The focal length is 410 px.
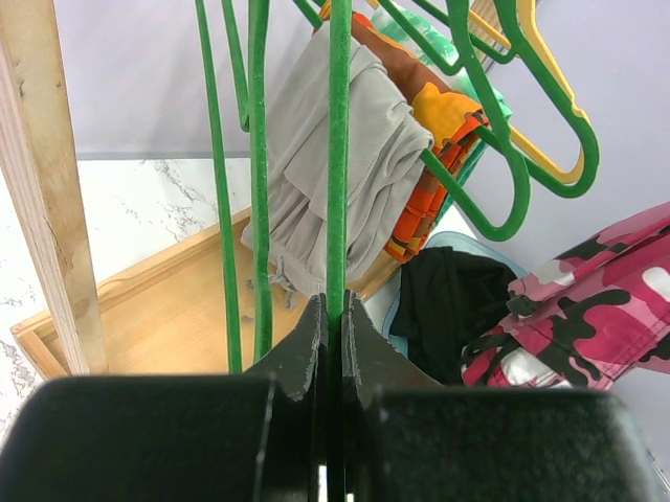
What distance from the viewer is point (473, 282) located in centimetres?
64.8

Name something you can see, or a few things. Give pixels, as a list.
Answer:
- empty green hanger (337, 157)

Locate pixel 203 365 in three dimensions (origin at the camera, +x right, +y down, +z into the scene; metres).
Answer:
(-0.181, 0.148, 0.537)

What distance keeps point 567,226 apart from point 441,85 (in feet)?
1.781

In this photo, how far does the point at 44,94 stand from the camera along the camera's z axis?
0.148 metres

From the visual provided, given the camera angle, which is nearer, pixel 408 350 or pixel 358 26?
pixel 358 26

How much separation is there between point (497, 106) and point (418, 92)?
0.433ft

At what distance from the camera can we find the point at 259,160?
17.3 centimetres

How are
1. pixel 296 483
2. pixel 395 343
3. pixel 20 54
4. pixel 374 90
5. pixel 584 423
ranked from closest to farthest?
1. pixel 584 423
2. pixel 296 483
3. pixel 20 54
4. pixel 374 90
5. pixel 395 343

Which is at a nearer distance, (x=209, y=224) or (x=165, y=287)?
(x=165, y=287)

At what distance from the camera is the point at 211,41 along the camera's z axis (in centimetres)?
63.0

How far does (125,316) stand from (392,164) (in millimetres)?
399

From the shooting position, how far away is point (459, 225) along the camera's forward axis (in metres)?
0.943

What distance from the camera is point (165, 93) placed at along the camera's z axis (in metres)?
0.668

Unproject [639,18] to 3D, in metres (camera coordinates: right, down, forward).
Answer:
(0.497, -0.392, 0.679)

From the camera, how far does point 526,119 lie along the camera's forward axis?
86.3 cm

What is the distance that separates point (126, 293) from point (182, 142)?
0.341 meters

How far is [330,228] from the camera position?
131 millimetres
